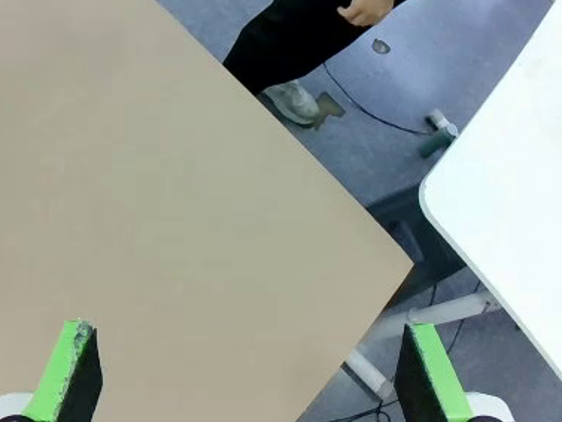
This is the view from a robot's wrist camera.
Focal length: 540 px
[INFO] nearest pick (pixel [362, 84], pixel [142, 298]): pixel [142, 298]
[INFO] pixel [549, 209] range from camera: 37.1 inches
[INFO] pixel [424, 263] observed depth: 59.4 inches
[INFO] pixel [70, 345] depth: 4.8 inches
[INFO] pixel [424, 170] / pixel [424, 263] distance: 22.2 inches
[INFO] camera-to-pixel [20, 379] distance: 20.8 inches
